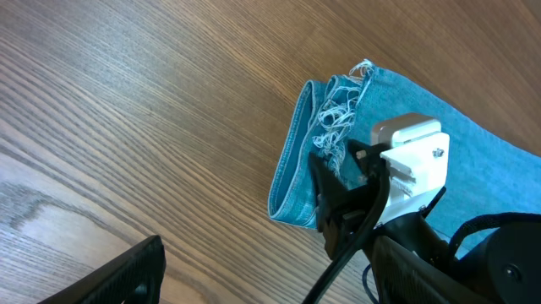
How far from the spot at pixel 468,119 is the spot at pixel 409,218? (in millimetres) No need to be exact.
That's roughly 282 millimeters.
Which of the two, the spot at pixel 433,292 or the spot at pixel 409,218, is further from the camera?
The spot at pixel 409,218, I'd say.
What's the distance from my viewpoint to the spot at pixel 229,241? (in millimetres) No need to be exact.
About 326 millimeters.
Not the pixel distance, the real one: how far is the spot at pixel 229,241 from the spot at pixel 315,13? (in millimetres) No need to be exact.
approx 300 millimeters
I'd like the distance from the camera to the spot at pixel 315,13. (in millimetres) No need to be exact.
343 millimeters, roughly.
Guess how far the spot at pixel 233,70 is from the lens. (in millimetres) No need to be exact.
Its depth is about 317 millimeters.
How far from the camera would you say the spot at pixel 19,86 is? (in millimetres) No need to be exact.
Approximately 261 millimeters.
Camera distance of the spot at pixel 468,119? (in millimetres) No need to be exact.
Roughly 395 millimeters.
